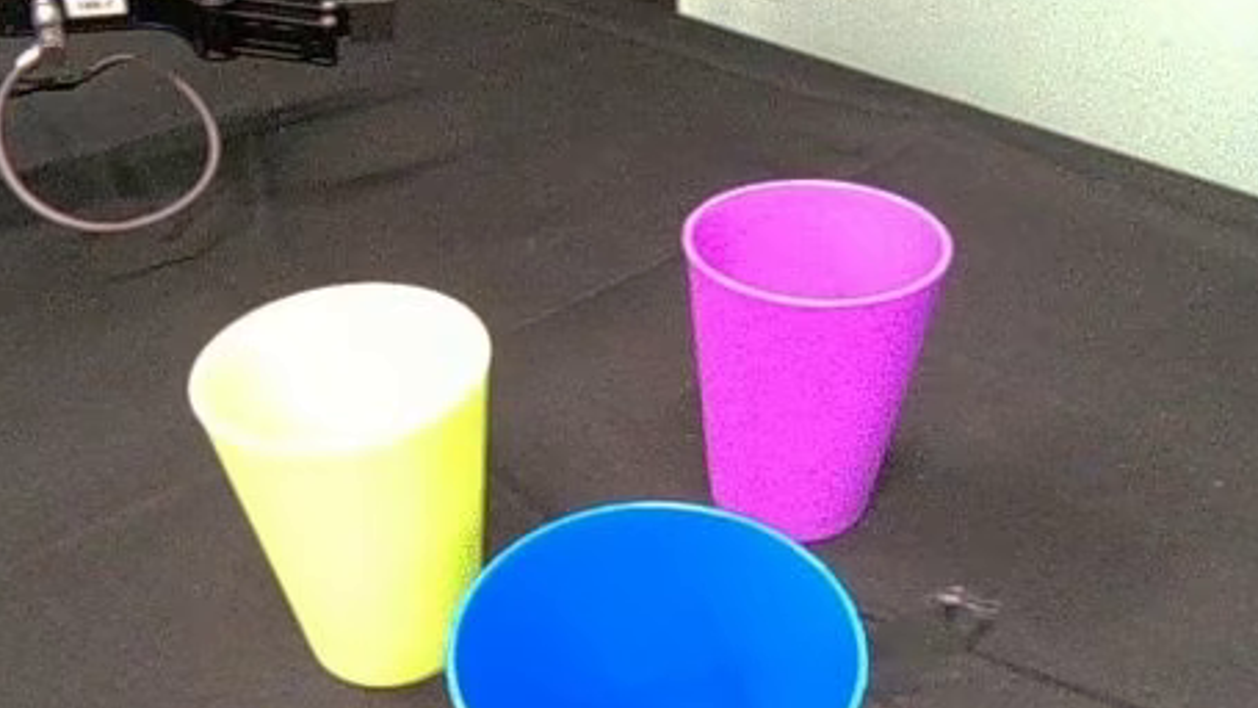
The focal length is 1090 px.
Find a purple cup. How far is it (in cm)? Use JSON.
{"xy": [817, 277], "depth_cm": 30.1}
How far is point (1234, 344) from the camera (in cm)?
36.0
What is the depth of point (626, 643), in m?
0.20
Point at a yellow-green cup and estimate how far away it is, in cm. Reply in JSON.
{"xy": [338, 402], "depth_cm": 26.1}
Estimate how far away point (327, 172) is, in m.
0.51
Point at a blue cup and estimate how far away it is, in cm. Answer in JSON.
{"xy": [656, 667], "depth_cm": 20.8}
